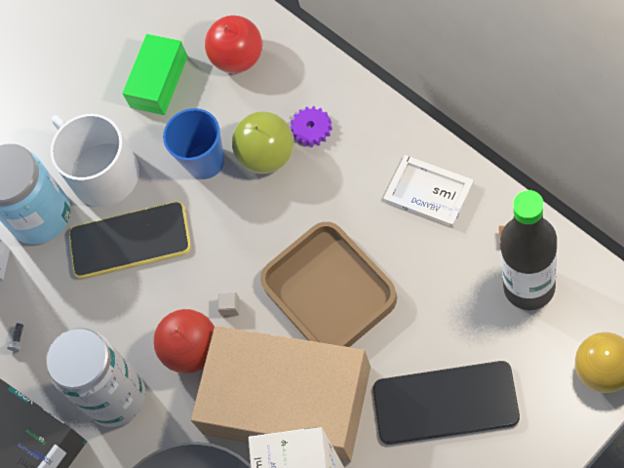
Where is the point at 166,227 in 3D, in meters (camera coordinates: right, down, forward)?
(-0.179, -0.008, 1.656)

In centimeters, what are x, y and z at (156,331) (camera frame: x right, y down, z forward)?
(-17.9, 11.2, 155.2)

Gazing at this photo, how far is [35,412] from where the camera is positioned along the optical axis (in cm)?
153.2

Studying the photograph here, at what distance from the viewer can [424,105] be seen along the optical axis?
242.0 cm

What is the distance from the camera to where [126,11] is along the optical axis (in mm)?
1802

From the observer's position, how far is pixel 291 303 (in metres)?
1.60

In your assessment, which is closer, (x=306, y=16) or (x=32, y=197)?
(x=32, y=197)

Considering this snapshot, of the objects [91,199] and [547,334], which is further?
[91,199]

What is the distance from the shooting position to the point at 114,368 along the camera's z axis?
4.798ft

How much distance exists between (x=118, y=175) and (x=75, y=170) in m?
0.09

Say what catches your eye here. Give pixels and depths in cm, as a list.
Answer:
- box (280, 388): 149.4 cm
- ball (602, 362): 144.9 cm

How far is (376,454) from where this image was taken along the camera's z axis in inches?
59.57

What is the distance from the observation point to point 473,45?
207.9cm

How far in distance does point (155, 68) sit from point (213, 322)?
1.123 feet

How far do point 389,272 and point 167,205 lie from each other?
0.29m

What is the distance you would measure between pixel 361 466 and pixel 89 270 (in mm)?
416

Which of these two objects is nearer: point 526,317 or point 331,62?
point 526,317

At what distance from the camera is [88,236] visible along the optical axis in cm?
166.8
